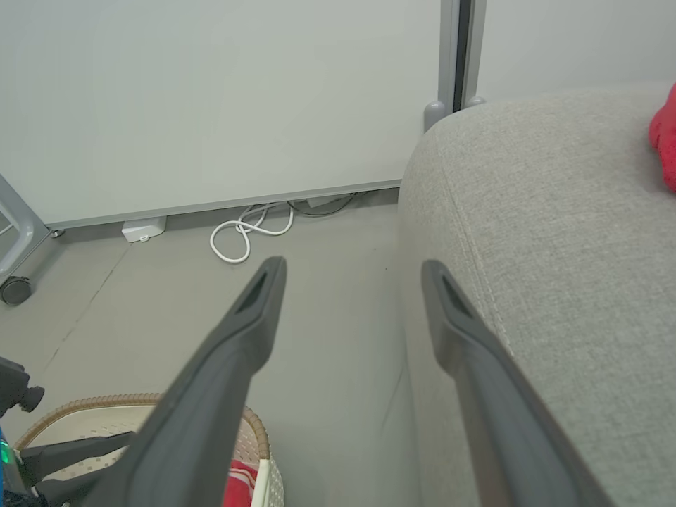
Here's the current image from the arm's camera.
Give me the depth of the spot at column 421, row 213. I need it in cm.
Looks like 30.4 cm.
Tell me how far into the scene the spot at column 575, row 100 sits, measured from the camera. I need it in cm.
Maybe 30.5 cm.
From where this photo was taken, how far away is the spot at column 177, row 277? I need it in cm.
Depth: 75.4 cm.
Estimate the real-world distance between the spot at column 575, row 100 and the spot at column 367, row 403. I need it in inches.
The distance is about 17.6 in.
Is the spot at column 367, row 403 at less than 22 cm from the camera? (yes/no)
No
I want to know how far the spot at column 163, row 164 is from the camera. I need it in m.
The spot at column 163, row 164 sits about 0.735 m away.
